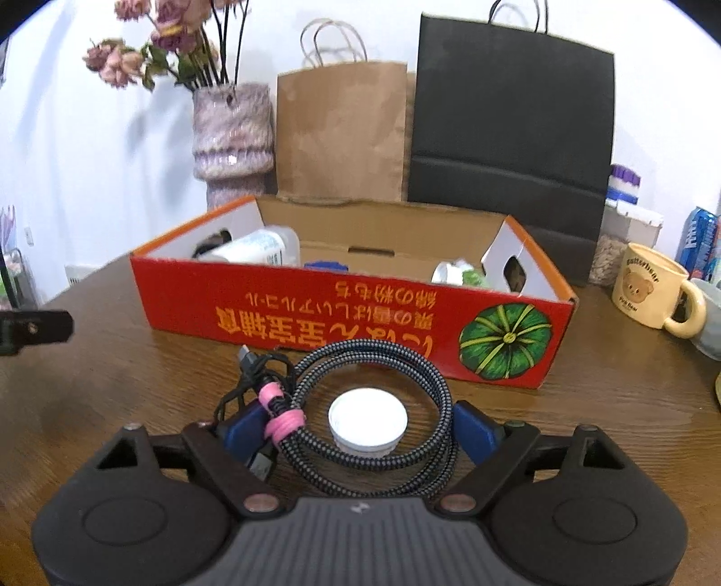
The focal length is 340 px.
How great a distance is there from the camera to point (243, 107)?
1.260 feet

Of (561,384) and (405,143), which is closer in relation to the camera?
(561,384)

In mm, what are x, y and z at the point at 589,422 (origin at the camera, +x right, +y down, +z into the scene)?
(154, 66, 182)

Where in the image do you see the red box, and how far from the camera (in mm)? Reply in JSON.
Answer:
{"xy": [352, 325], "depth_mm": 211}

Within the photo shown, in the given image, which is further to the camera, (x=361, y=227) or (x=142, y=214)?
(x=142, y=214)

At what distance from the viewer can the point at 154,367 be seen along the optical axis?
0.217 metres

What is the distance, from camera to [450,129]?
337mm

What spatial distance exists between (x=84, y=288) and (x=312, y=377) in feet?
1.347

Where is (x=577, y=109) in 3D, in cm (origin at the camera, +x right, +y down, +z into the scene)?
(25.4, -25.5, 27.3)

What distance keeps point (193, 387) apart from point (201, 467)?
155 mm

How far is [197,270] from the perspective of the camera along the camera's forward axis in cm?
21.1

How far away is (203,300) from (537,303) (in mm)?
224

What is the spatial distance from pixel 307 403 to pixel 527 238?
0.242 meters

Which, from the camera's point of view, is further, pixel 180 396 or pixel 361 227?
pixel 361 227

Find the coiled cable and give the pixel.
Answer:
(444, 412)

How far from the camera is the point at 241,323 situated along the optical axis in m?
0.230

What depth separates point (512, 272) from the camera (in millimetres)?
293

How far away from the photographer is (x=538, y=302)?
175 mm

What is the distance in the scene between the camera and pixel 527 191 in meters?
0.346
